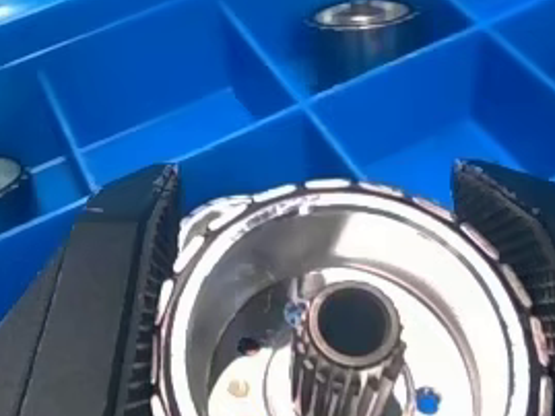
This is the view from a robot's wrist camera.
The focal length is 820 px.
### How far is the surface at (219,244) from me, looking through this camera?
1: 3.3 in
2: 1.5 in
1

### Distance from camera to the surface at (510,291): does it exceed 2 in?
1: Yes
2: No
1

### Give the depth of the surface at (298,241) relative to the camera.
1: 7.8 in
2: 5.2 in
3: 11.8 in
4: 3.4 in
4

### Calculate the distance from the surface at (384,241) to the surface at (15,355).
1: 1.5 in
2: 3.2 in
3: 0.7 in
1

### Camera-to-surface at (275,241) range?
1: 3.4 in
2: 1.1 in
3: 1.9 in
1

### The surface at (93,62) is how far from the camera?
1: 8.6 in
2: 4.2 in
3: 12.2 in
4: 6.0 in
1

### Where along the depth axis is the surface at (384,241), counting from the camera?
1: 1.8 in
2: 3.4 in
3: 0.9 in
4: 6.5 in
2

